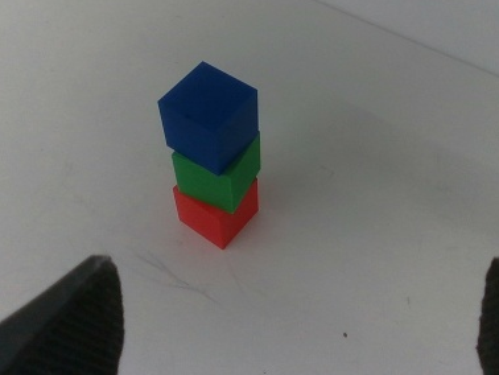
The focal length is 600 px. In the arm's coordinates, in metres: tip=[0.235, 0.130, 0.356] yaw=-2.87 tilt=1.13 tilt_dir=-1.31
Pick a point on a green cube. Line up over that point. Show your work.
Green cube: at (222, 189)
Where the gripper would land: below the picture
Offset right in the picture: about -0.040 m
Offset up in the picture: about 0.225 m
Picture right, in the arm's axes = (cos(yaw), sin(yaw)) = (cos(-2.87), sin(-2.87)) = (-0.963, -0.268)
Picture up, in the arm's axes = (-sin(yaw), cos(yaw)) = (0.268, -0.963)
Move = offset right * picture right + offset up * picture up = -0.040 * (-0.963, -0.268) + 0.225 * (0.268, -0.963) = (0.099, -0.206) m
New position = tip + move = (0.235, 0.130) + (0.099, -0.206) = (0.334, -0.076) m
Distance to move = sqrt(0.099^2 + (-0.206)^2) = 0.229 m
Lined up before moving (within 0.02 m)? 0.229 >= 0.02, so no
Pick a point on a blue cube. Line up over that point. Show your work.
Blue cube: at (210, 104)
Where the gripper would land: below the picture
Offset right in the picture: about -0.045 m
Offset up in the picture: about 0.240 m
Picture right, in the arm's axes = (cos(yaw), sin(yaw)) = (cos(-2.87), sin(-2.87)) = (-0.963, -0.268)
Picture up, in the arm's axes = (-sin(yaw), cos(yaw)) = (0.268, -0.963)
Move = offset right * picture right + offset up * picture up = -0.045 * (-0.963, -0.268) + 0.240 * (0.268, -0.963) = (0.108, -0.219) m
New position = tip + move = (0.235, 0.130) + (0.108, -0.219) = (0.343, -0.089) m
Distance to move = sqrt(0.108^2 + (-0.219)^2) = 0.244 m
Lined up before moving (within 0.02 m)? 0.244 >= 0.02, so no
